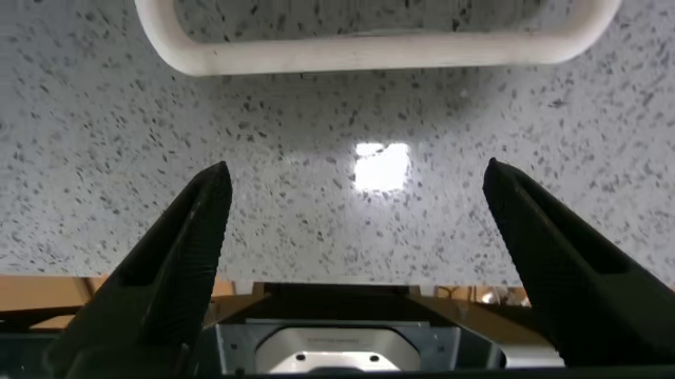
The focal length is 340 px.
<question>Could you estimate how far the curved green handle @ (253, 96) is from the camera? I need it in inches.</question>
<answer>I can't spot any curved green handle.</answer>
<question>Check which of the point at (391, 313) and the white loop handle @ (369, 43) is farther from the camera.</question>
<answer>The point at (391, 313)</answer>
